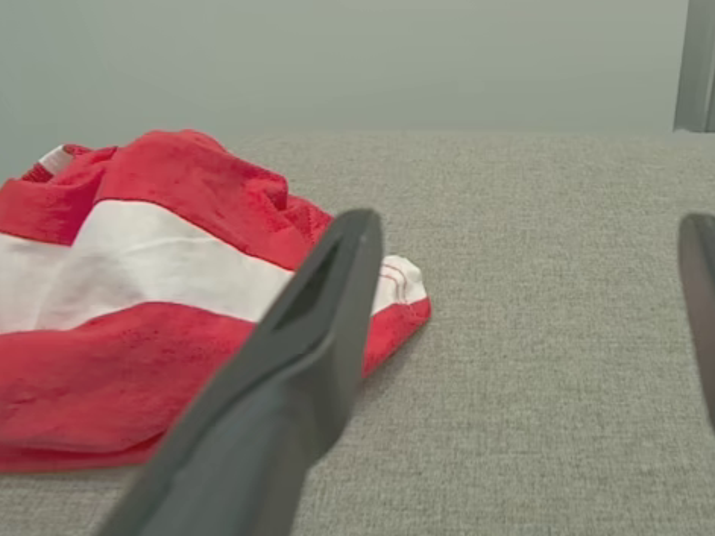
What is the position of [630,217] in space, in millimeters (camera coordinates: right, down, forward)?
(141, -25, 364)

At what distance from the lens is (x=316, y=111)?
823 millimetres

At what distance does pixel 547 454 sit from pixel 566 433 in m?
0.01

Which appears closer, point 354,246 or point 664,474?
point 354,246

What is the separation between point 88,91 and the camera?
0.85 m

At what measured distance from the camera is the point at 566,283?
0.32m

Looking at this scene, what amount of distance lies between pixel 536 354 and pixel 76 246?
0.556ft

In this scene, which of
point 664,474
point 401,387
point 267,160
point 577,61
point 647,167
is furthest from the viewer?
point 577,61

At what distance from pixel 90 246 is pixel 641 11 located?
62.4 centimetres

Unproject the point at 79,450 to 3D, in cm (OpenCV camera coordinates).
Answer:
(-9.0, 6.0, 27.4)

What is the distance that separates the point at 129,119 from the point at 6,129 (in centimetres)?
14.4

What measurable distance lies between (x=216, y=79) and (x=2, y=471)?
1.971 ft

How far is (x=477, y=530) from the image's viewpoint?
0.774 feet

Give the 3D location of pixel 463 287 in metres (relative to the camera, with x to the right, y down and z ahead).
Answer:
(0.048, 0.009, 0.330)

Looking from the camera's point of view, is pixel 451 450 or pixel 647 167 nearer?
pixel 451 450

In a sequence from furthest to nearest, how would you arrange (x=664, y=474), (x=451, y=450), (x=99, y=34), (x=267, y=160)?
(x=99, y=34) > (x=267, y=160) > (x=451, y=450) > (x=664, y=474)

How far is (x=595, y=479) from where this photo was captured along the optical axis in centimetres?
24.2

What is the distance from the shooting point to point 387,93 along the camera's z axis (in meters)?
0.80

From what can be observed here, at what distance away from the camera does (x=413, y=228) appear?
1.237 feet

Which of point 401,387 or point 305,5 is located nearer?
point 401,387

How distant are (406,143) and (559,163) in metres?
0.10

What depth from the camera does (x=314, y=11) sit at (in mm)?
758

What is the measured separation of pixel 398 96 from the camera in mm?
795
